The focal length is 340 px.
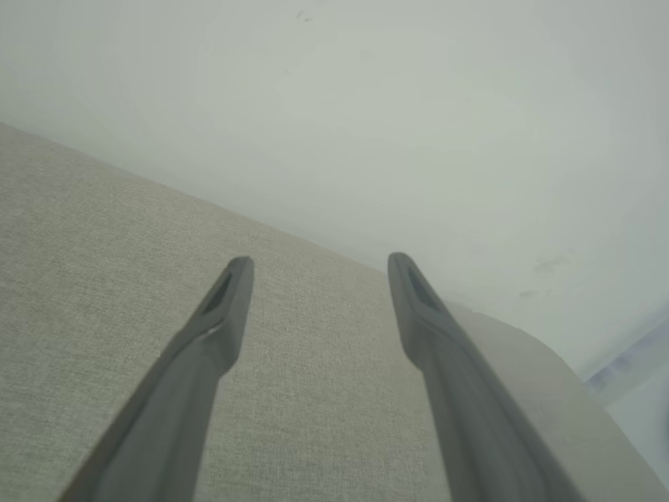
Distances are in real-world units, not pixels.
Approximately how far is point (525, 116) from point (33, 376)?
28.60 inches

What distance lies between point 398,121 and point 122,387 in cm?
53.4

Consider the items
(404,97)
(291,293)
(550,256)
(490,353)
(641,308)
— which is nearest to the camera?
(291,293)

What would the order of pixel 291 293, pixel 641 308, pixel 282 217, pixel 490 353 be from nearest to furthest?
pixel 291 293 → pixel 490 353 → pixel 282 217 → pixel 641 308

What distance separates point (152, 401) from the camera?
6.4 cm

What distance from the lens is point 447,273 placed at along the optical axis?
2.525 ft

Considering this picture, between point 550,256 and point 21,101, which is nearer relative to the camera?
point 21,101

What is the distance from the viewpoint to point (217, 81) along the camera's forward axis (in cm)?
50.8

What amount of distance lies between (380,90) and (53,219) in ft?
1.54

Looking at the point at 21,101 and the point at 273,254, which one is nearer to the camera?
the point at 273,254

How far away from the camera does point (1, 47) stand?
1.473ft

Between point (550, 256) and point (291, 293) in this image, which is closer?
point (291, 293)

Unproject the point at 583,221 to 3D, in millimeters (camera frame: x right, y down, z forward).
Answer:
(551, -65, 740)

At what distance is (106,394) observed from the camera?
19.6 cm

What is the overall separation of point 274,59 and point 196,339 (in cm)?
52.8

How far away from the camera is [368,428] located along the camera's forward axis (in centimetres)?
27.1

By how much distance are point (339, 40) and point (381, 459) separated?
20.90 inches

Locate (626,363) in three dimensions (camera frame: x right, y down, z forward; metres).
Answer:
(0.857, 0.331, 0.975)

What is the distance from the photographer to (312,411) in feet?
0.84

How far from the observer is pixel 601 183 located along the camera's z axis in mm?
695

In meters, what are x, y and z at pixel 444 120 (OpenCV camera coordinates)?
(0.191, -0.226, 0.584)

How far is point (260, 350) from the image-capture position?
0.28 meters

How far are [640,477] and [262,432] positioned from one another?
537mm
